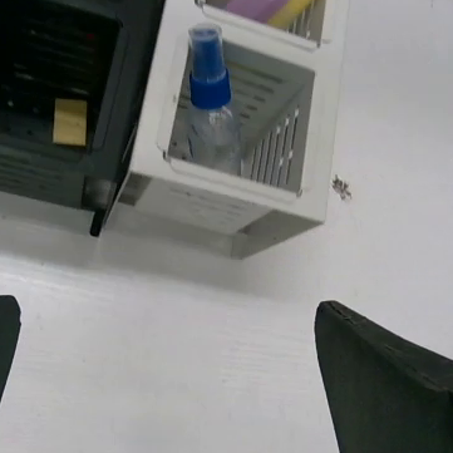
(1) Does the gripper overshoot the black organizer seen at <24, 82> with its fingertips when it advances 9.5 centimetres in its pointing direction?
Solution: no
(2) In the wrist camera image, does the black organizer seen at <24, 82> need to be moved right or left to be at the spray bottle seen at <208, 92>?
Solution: right
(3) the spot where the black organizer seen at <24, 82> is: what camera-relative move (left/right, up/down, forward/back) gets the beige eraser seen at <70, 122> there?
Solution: 2.8 centimetres to the left / 2.4 centimetres up / 1.1 centimetres back
